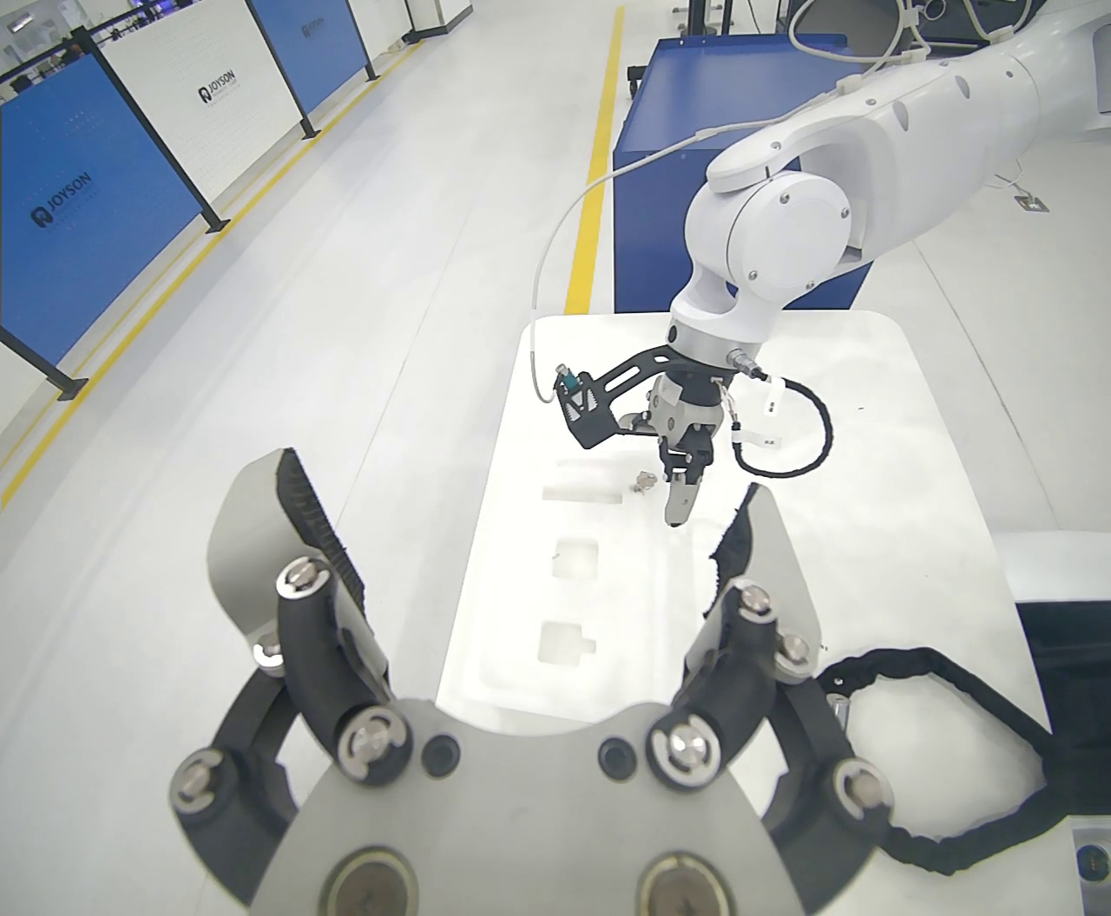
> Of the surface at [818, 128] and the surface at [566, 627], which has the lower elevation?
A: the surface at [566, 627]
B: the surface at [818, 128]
A
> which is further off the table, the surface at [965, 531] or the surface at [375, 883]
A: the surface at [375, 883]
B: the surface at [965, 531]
A
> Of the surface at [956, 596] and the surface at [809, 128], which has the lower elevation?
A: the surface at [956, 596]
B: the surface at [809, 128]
A
